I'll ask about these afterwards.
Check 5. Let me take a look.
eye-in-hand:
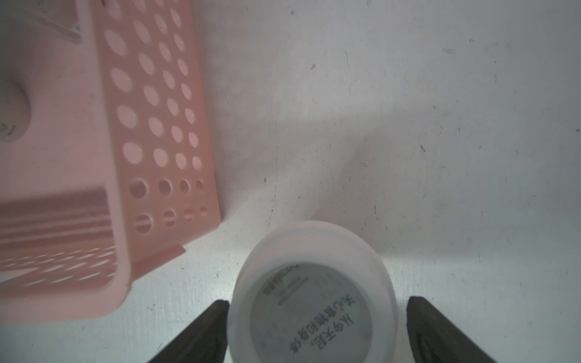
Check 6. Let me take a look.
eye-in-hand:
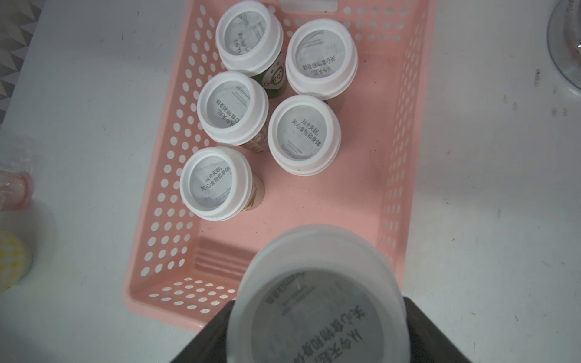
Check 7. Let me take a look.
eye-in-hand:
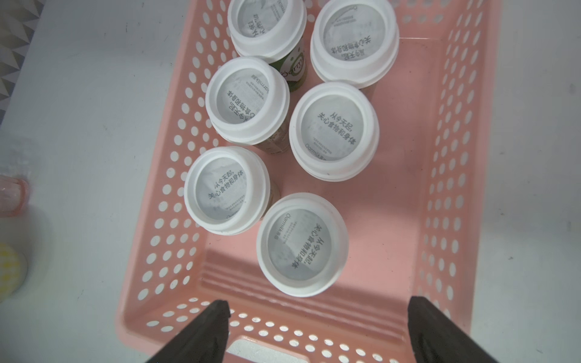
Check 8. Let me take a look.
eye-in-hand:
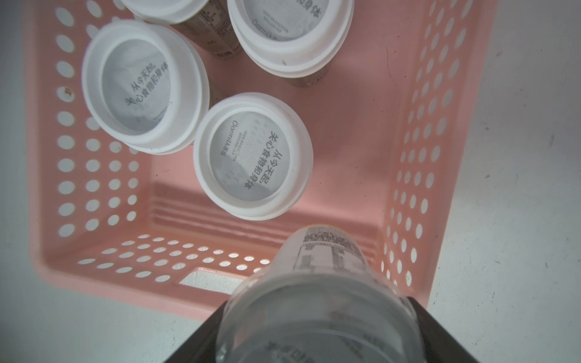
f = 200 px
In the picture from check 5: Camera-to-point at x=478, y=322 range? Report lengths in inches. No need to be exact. Relative to the camera, the point at x=478, y=322 sits at a depth of 6 in.
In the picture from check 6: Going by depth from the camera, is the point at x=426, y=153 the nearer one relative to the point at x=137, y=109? Yes.
